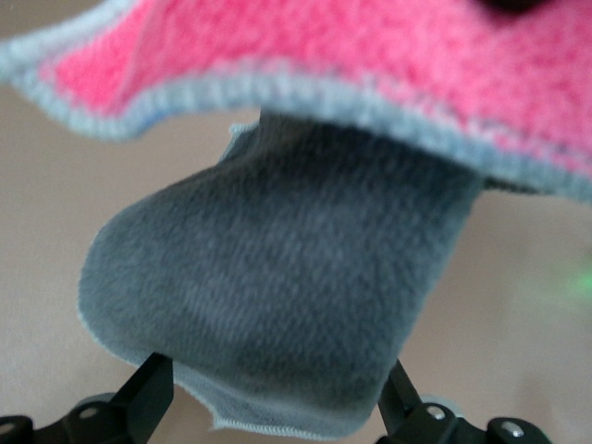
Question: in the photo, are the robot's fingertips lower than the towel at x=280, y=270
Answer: Yes.

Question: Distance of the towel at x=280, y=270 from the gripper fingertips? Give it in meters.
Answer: 0.078m.

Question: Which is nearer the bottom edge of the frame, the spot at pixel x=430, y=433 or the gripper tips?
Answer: The spot at pixel x=430, y=433.

